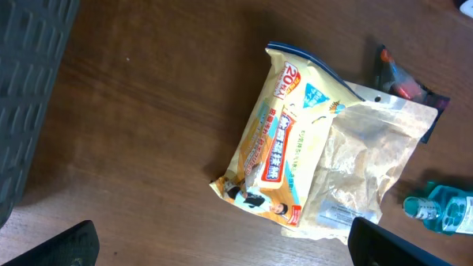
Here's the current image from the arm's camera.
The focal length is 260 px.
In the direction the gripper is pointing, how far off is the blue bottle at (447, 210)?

~0.217 m

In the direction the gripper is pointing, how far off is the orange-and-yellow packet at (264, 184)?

~0.175 m

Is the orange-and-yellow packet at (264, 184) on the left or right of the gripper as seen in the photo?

right

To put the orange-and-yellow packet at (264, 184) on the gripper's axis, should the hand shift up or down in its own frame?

down

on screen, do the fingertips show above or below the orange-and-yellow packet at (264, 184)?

below

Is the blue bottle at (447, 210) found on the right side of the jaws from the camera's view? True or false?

true

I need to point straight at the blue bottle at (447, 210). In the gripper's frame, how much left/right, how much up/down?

right by 0.321 m, down by 0.177 m

